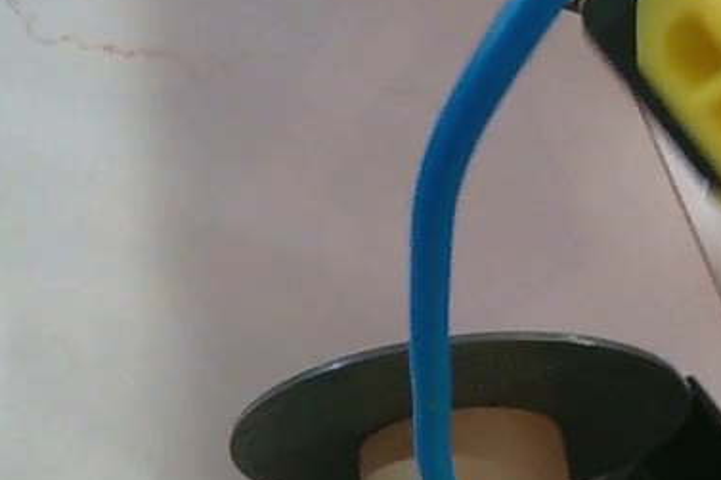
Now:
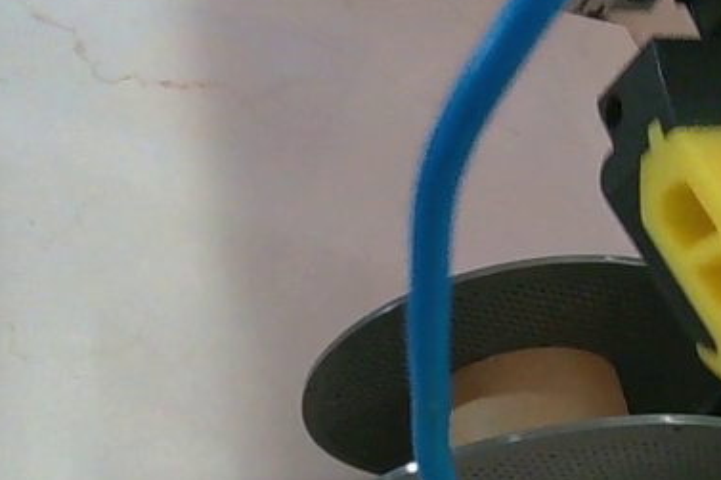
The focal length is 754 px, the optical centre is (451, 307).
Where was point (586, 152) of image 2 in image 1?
[549, 157]
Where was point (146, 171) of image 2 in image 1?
[80, 149]
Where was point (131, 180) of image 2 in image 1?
[62, 159]
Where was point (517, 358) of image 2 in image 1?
[464, 420]
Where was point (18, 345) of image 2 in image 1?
out of view
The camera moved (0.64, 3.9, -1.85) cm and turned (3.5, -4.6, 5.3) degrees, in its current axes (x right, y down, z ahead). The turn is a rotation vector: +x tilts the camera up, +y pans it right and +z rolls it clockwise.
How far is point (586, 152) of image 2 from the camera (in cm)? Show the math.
Match in image 1: (549, 157)
Lens distortion: small
With the camera's turn undone = (549, 157) rotated by (-3.5, 4.6, -5.3) degrees = (598, 192)
Shift in y = 192 - 152 = 40 px
Pixels from centre = 192 - 307 = -115 px
Depth = (focal length × move down - pixels from centre × move ahead) / shift = (754 × 3.9 - (-115) × (-1.85)) / 40 = (2940.6 - 212.75) / 40 = 2727.85 / 40 = 68.2 cm
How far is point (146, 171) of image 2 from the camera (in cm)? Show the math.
Match in image 1: (80, 149)
Lens distortion: small
With the camera's turn undone = (80, 149) rotated by (-3.5, 4.6, -5.3) degrees = (145, 232)
Shift in y = 232 - 171 = 61 px
Pixels from centre = 232 - 307 = -75 px
Depth = (focal length × move down - pixels from centre × move ahead) / shift = (754 × 3.9 - (-75) × (-1.85)) / 61 = (2940.6 - 138.75) / 61 = 2801.85 / 61 = 45.9 cm
